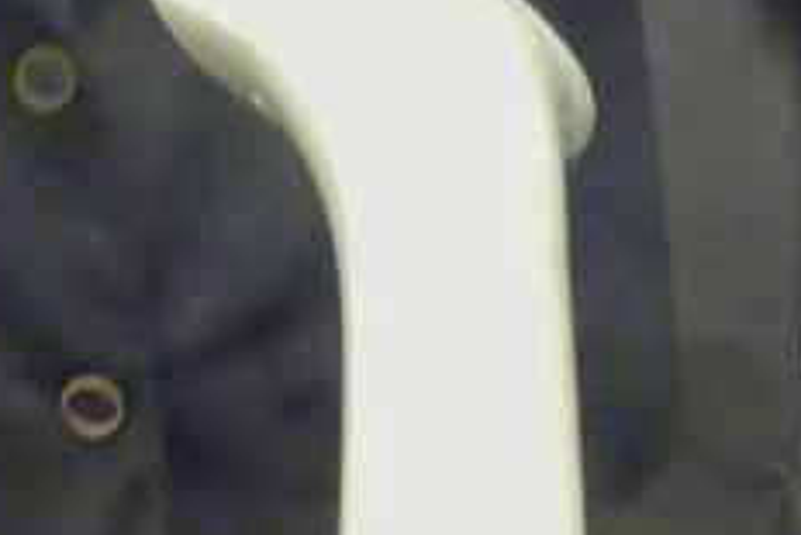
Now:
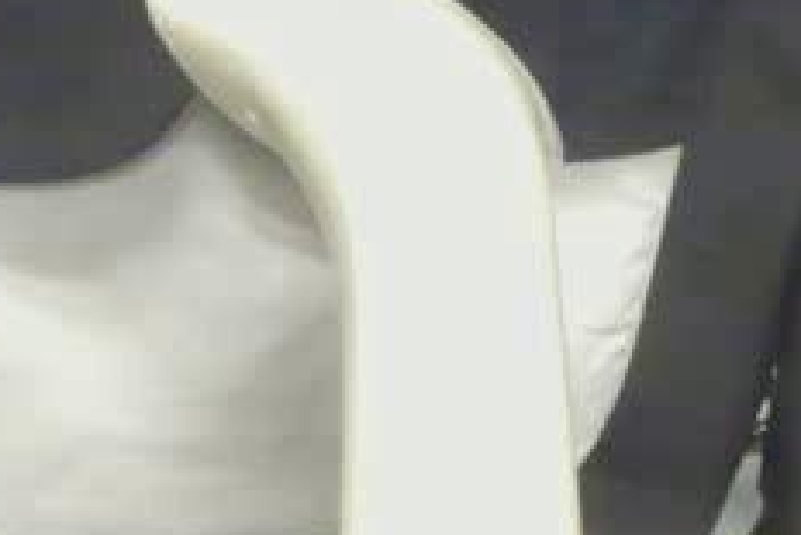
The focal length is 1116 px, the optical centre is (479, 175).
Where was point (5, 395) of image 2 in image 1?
out of view
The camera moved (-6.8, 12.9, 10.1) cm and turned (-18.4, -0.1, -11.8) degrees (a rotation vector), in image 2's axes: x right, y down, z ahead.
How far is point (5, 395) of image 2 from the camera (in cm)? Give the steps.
Match in image 1: out of view, so can't triangulate
Depth ≈ 35.3 cm
